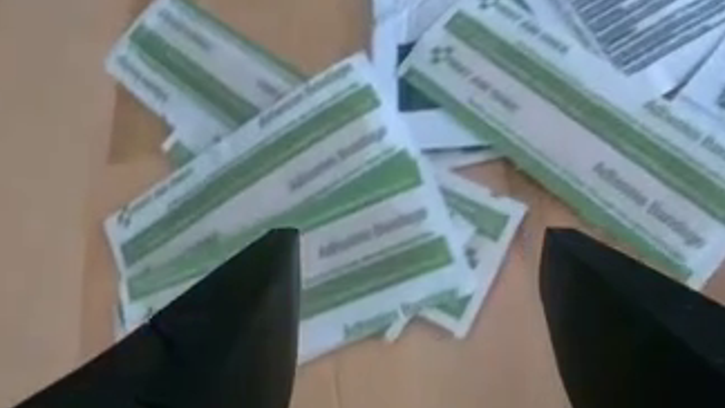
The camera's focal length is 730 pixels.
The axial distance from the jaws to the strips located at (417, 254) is 2.3 inches.
